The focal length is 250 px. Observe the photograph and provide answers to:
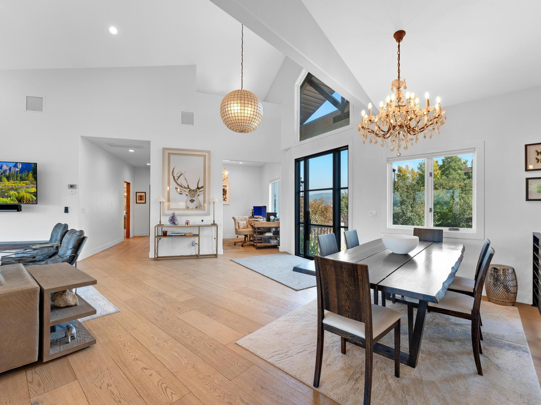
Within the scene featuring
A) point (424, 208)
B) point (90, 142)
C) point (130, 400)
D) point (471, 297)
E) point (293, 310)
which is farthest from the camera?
point (90, 142)

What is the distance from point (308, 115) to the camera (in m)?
5.69

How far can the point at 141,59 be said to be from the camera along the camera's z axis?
5301mm

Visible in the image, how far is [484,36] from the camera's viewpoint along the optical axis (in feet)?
7.20

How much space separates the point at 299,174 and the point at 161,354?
4.52m

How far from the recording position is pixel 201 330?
242cm

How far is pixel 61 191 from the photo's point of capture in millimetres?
5057

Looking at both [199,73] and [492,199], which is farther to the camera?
[199,73]

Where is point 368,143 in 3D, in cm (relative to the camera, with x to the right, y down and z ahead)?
(164, -98, 416)

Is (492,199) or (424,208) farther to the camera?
(424,208)

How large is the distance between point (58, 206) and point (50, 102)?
2018mm

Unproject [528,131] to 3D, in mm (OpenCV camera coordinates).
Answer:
(3071, -847, 2916)

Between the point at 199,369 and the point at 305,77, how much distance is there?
5.92 m

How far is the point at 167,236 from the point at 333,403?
4810 millimetres

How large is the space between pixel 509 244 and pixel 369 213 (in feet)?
5.74

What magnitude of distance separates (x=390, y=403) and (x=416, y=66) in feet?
10.3

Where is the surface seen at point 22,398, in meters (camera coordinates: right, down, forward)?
(-1.51, 1.20, 1.59)

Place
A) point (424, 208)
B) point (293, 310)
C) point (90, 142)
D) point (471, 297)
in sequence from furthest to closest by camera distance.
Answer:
point (90, 142)
point (424, 208)
point (293, 310)
point (471, 297)

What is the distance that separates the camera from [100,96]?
5270 millimetres

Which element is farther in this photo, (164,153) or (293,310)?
(164,153)

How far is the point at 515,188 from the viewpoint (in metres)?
3.00

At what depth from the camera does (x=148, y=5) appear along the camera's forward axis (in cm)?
420

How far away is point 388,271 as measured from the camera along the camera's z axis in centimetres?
182
